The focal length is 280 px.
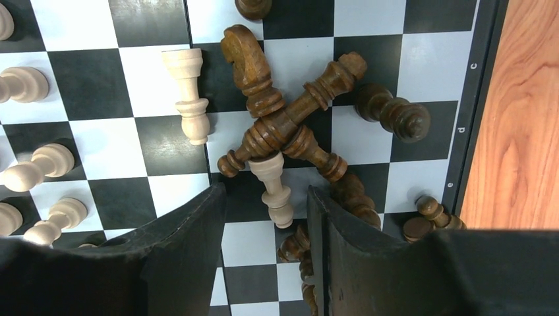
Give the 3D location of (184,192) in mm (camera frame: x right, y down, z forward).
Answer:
(-49, 19, 152)

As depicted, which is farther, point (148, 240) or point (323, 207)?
point (323, 207)

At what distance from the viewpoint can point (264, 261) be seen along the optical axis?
0.561 ft

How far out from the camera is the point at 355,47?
129 millimetres

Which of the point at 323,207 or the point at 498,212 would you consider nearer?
the point at 323,207

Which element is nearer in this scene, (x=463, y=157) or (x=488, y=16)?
(x=488, y=16)

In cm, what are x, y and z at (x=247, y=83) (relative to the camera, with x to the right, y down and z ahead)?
(-1.2, -3.0, 11.8)

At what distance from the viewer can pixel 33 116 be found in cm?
13.4

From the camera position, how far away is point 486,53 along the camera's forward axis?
13.2 cm

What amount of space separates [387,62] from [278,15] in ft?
0.180

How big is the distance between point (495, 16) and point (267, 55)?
0.342ft

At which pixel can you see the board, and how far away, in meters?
(86, 72), 0.128 meters

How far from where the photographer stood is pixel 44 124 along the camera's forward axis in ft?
0.445

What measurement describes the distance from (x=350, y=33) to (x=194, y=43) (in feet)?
0.229

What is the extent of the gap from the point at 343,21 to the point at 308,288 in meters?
0.148

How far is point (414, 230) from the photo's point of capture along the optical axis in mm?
154

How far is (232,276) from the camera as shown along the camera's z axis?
174 millimetres

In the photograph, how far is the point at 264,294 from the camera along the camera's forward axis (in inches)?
7.12
